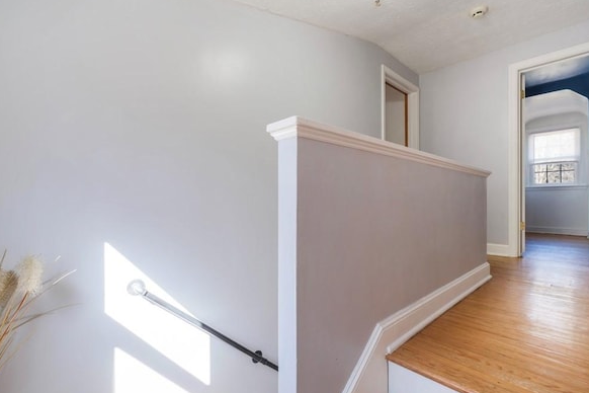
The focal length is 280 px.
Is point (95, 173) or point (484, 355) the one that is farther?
point (95, 173)

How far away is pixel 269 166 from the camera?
2064mm

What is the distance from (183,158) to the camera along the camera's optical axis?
67.9 inches

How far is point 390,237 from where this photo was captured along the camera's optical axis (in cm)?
124

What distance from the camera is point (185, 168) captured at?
173 cm

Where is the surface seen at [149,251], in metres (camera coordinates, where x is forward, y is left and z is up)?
(1.60, 0.84, -0.32)

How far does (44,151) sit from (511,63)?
3996mm

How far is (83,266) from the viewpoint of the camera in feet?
4.67

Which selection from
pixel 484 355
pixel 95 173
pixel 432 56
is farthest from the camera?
pixel 432 56

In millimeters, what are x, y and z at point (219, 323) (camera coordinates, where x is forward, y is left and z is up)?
(1821, 497, -839)

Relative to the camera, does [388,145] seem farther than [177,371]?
No

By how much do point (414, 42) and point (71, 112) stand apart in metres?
2.97

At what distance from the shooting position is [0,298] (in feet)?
3.60

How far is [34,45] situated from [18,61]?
0.11 m

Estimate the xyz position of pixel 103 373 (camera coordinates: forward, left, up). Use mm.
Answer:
(1456, 1008, -934)

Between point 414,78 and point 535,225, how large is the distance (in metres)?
4.38

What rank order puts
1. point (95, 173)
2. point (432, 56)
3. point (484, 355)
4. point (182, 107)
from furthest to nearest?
point (432, 56) → point (182, 107) → point (95, 173) → point (484, 355)

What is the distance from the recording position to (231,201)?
1.89 meters

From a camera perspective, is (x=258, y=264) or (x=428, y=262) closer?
(x=428, y=262)

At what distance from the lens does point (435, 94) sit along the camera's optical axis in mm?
3509

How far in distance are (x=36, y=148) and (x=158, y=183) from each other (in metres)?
0.55

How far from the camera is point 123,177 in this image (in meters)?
1.54

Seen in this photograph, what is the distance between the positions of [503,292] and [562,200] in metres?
4.98
